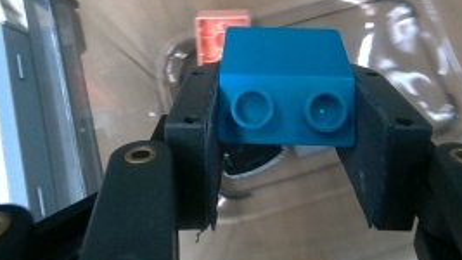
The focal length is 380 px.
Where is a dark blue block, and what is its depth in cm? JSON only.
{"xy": [286, 73], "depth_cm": 9.5}
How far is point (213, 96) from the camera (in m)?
0.089
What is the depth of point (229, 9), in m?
0.270
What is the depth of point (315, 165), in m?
0.242
